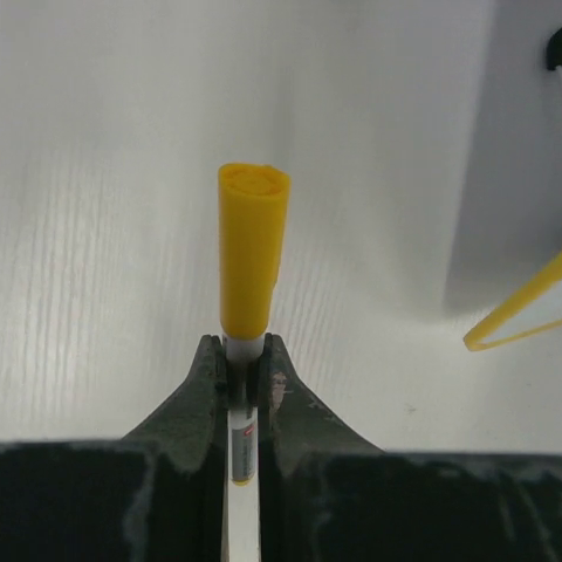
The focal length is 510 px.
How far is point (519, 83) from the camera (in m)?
0.27
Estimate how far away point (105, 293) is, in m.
0.25
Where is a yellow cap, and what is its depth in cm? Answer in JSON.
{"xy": [253, 186], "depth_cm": 8.6}
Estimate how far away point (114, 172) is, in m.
0.24
